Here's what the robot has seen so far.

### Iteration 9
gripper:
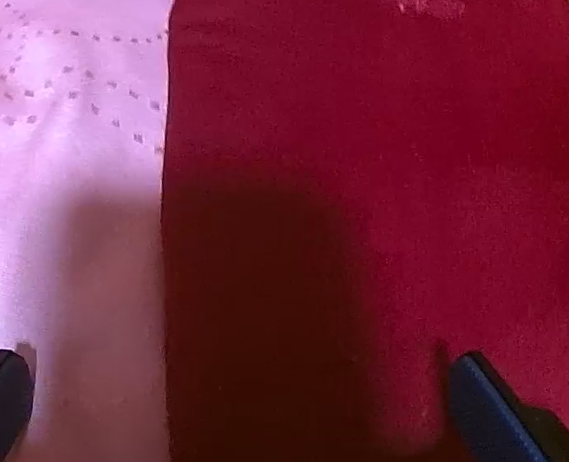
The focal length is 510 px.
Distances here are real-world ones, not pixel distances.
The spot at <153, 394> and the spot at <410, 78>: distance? Somewhere around 16.9 centimetres.
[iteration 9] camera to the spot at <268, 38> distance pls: It's 19.4 centimetres away.

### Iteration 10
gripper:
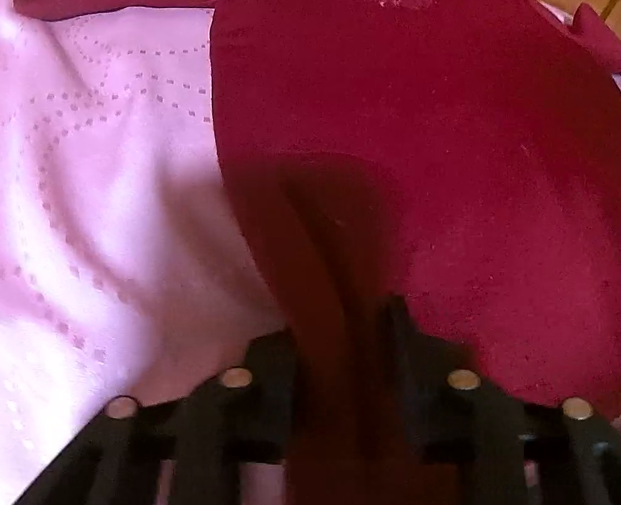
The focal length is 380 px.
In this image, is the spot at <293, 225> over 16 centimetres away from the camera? no
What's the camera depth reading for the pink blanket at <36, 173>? Around 12.0 centimetres.
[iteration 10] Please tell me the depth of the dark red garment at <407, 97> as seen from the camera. Approximately 18.0 centimetres.
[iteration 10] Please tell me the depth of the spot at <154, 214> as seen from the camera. Looks like 12.8 centimetres.
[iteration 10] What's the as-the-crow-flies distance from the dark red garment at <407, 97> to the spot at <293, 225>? I'd say 10.4 centimetres.
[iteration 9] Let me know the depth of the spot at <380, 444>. 11.2 centimetres or so.
